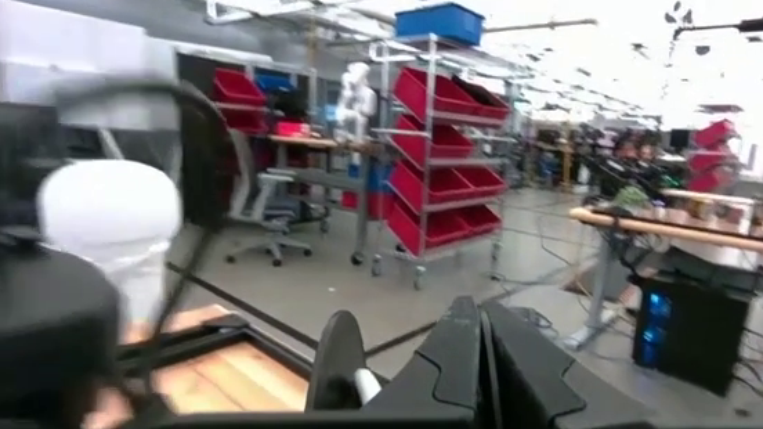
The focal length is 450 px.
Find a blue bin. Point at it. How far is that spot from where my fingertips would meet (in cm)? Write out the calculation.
Where the fingertips would meet: at (482, 318), depth ≈ 10.9 cm
Blue bin: at (447, 20), depth ≈ 289.6 cm
Forward = object depth - fingertip depth = 289.6 - 10.9 = 278.7 cm
Right of the fingertips ≈ 4.4 cm
Down from the fingertips ≈ -146.3 cm
Distance = √(forward² + right² + down²) = √(278.7² + 4.4² + (-146.3)²) = 314.8 cm
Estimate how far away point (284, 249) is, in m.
3.936
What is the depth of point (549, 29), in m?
4.978
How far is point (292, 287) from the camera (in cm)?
309.5
